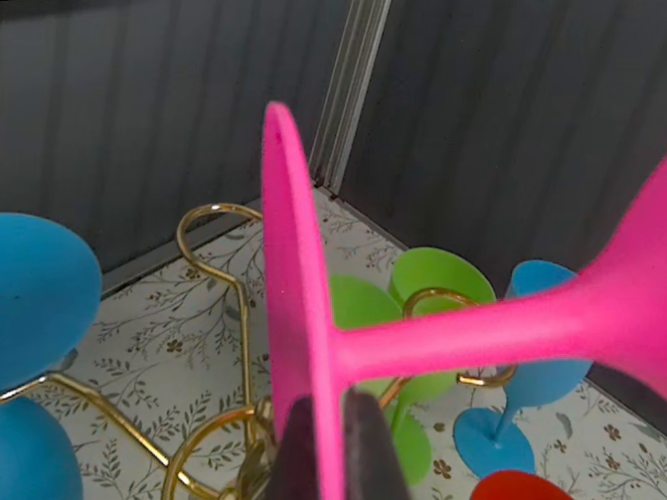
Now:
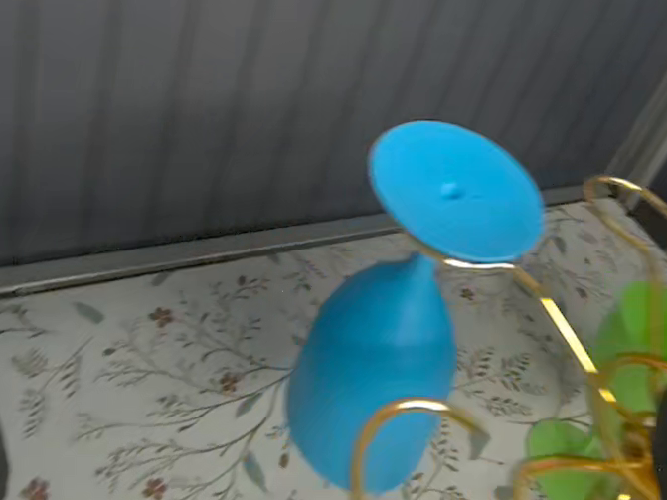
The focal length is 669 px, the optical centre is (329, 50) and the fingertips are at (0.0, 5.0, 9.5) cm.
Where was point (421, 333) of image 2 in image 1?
[25, 484]
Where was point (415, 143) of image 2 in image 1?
out of view
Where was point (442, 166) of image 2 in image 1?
out of view
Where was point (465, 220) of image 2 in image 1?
out of view
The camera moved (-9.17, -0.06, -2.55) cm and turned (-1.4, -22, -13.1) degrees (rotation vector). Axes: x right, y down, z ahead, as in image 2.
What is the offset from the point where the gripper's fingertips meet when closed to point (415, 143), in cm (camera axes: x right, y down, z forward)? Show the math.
Match in image 1: out of view, so can't triangulate
Depth by eye ≈ 30.4 cm
Right of the camera ≈ 3.9 cm
Down from the camera ≈ 4.0 cm
Offset = (right, down, depth) - fingertips = (3.9, 4.0, 30.4) - (0.0, 5.0, 9.5) = (3.9, -1.0, 20.9) cm
Between the fingers? no
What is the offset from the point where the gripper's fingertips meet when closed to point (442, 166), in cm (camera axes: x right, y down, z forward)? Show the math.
Match in image 1: out of view, so can't triangulate
Depth by eye ≈ 29.9 cm
Right of the camera ≈ 5.0 cm
Down from the camera ≈ 4.9 cm
Offset = (right, down, depth) - fingertips = (5.0, 4.9, 29.9) - (0.0, 5.0, 9.5) = (5.0, -0.1, 20.4) cm
Between the fingers? no
